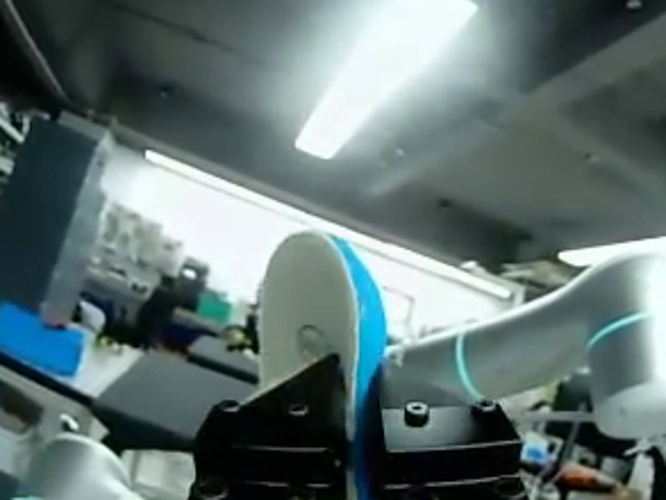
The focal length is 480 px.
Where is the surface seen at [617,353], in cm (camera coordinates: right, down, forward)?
(24.8, 9.9, 36.6)

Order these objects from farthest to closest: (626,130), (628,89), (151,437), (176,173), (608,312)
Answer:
(176,173)
(626,130)
(628,89)
(151,437)
(608,312)

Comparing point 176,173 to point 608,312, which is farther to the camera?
point 176,173

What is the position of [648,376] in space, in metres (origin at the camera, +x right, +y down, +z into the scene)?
(0.269, 0.118, 0.341)

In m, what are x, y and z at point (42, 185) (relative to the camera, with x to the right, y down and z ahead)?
(-1.146, -0.220, 1.630)

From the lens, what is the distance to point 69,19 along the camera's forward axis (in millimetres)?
3271

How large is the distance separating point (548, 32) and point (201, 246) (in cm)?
387.5

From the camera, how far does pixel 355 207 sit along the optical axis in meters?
4.832

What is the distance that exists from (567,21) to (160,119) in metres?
3.871

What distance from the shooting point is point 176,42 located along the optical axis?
134.01 inches

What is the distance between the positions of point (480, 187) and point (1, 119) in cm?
449.3

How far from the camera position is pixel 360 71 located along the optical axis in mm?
2109

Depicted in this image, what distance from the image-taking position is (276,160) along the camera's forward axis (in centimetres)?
474.6

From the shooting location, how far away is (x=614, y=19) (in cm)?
176.1

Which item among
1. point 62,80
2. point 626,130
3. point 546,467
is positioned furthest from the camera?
point 62,80

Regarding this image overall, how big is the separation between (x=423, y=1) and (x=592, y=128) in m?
1.744

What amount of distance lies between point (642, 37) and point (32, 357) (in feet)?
8.826

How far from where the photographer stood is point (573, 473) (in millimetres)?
1863

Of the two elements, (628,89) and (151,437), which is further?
(628,89)

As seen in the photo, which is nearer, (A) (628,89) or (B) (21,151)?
(B) (21,151)

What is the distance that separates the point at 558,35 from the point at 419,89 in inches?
43.38

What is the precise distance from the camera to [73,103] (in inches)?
169.27

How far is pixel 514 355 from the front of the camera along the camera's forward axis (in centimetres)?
46.0
